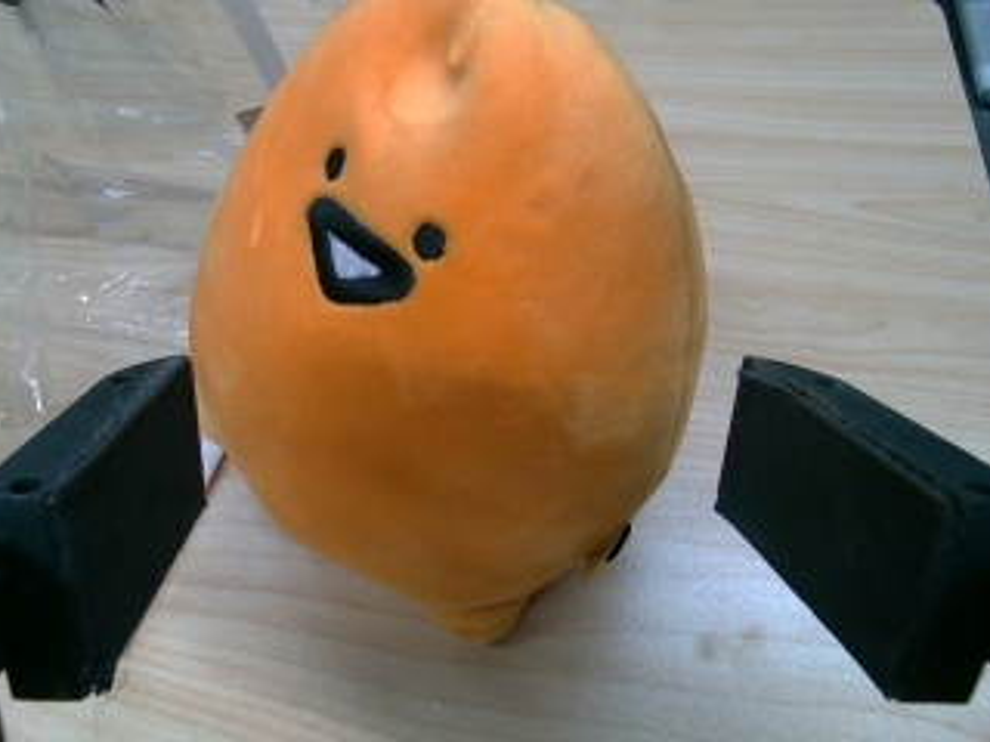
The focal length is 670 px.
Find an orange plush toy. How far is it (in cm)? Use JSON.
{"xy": [447, 329], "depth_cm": 11.2}
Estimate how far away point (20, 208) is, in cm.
34.5
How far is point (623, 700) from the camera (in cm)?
17.1
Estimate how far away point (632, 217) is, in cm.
10.8
